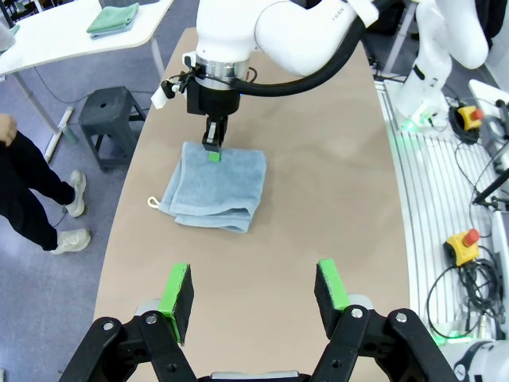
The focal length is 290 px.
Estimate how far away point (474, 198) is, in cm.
67.4
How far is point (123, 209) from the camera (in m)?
0.563
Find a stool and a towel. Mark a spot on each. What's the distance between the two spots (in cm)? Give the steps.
Stool: at (105, 115), depth ≈ 130.5 cm
Towel: at (209, 194), depth ≈ 57.1 cm
Offset across the image ≈ 78.6 cm
Depth offset = 130.5 - 57.1 = 73.4 cm
Total distance = √(offset across the image² + depth offset²) = √(78.6² + 73.4²) = 107.5 cm
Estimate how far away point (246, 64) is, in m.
0.417
